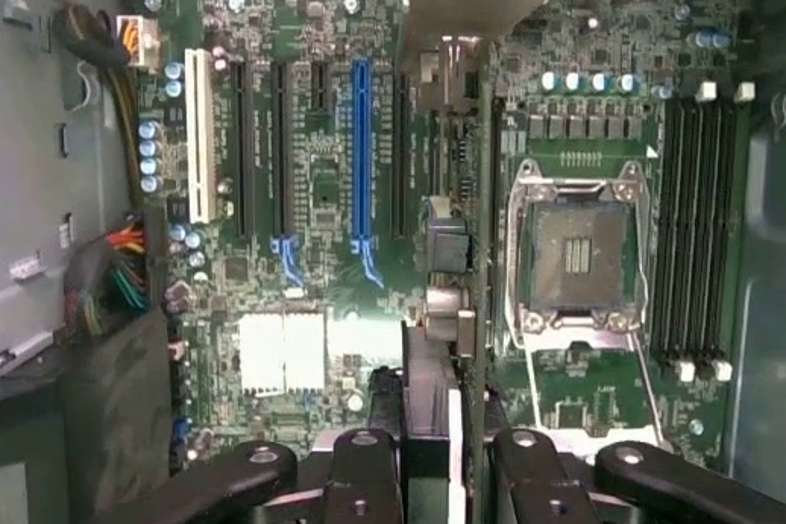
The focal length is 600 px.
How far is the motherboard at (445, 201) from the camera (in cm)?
32.0
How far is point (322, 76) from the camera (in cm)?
29.7
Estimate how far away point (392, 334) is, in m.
0.33
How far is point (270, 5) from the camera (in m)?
0.30
